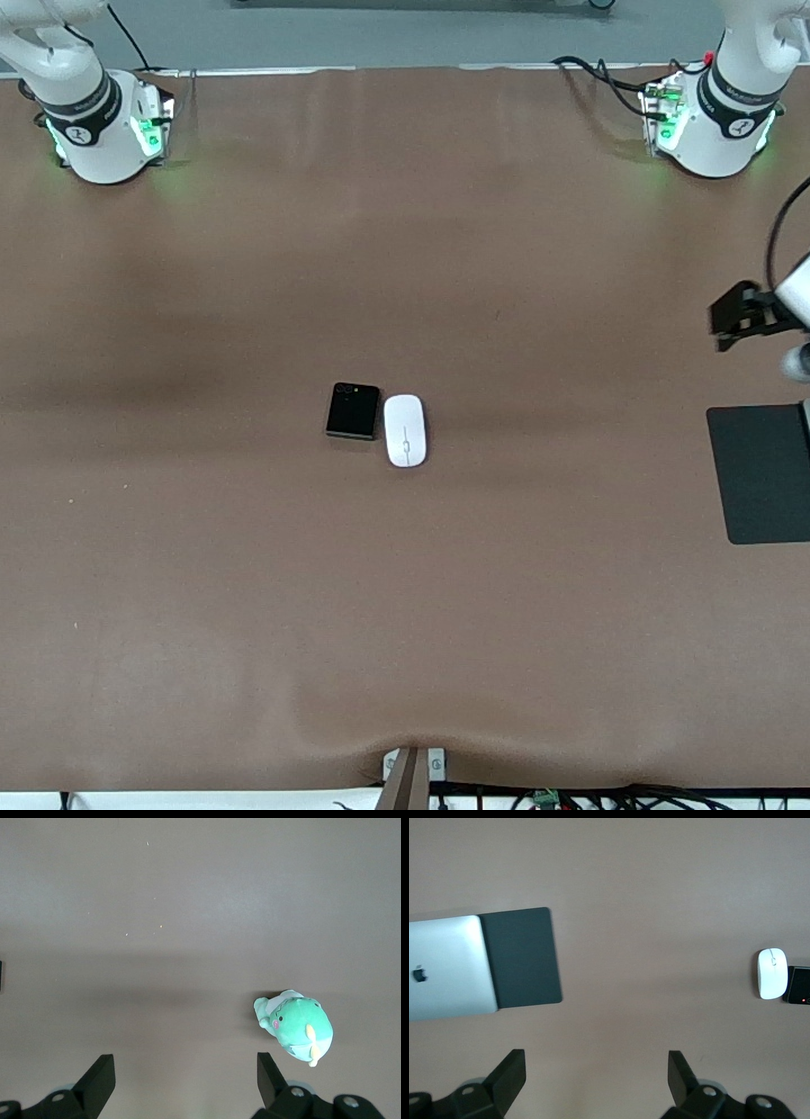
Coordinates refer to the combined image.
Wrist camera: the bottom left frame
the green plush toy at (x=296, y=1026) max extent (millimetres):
152
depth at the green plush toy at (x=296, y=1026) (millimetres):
406
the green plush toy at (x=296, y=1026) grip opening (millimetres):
99
